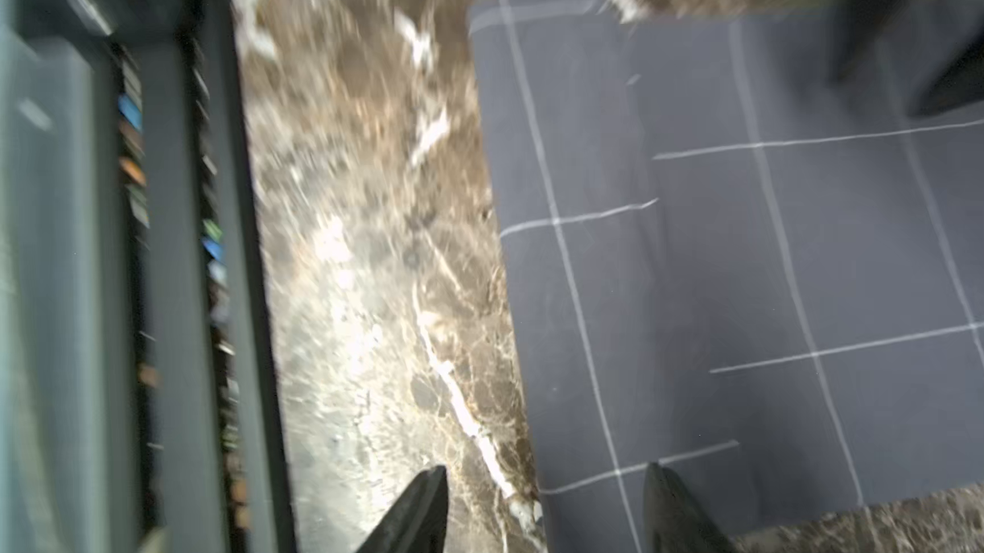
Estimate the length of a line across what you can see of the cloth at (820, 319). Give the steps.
Physical size: about 23.1 cm
Edges: (772, 14), (850, 510)
Apparent size = sqrt((850 - 772)^2 + (510 - 14)^2) = 502 px
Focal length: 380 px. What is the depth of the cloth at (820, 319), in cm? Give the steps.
Depth = focal length * physical size / apparent size = 380 * 23.1 / 502 = 17.5 cm
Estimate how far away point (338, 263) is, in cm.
16.9
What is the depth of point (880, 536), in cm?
16.0
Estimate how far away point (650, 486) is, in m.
0.091
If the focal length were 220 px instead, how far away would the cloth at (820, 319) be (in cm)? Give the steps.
Depth = focal length * physical size / apparent size = 220 * 23.1 / 502 = 10.1 cm
